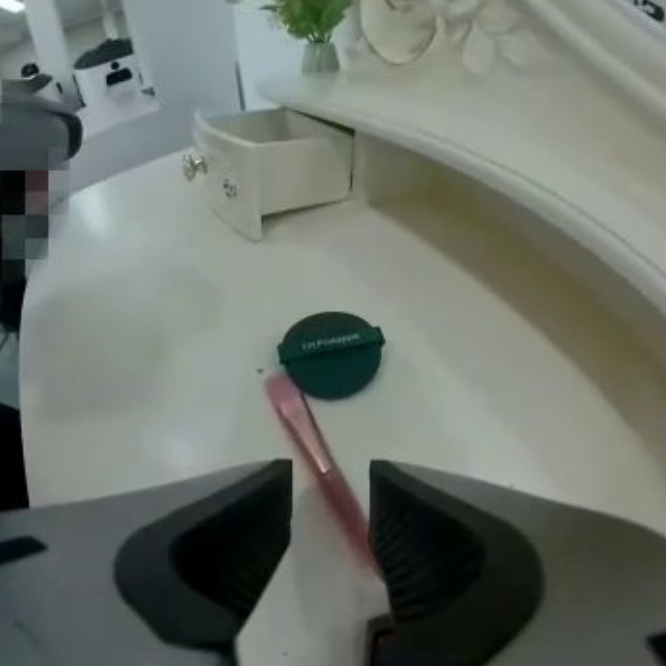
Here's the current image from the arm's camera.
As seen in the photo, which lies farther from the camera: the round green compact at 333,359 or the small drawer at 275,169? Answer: the small drawer
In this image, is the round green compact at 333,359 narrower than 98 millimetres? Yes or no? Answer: yes
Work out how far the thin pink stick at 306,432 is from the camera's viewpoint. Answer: 134 millimetres
